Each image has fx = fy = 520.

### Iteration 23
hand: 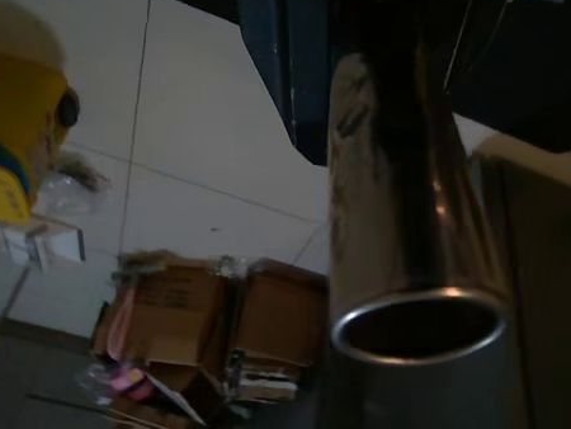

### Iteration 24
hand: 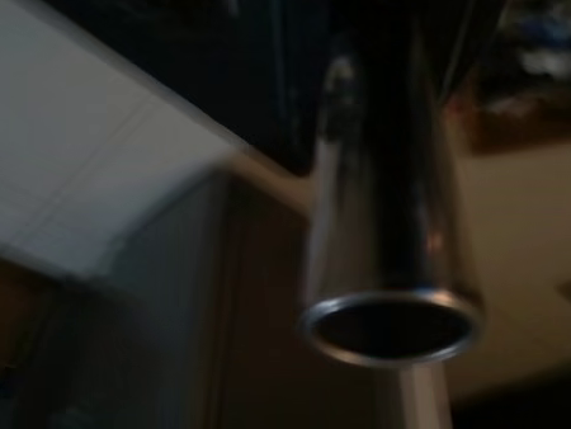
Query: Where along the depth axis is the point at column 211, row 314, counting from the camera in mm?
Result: 839
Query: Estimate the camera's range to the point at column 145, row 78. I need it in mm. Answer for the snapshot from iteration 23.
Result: 943
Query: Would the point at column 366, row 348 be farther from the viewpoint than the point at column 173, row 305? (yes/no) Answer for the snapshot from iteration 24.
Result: no
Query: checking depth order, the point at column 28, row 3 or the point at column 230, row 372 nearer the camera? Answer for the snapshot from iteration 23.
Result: point at column 28, row 3
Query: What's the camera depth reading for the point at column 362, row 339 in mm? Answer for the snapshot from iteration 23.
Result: 71
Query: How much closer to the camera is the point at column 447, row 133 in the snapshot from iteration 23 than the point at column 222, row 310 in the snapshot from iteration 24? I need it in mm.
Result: 784
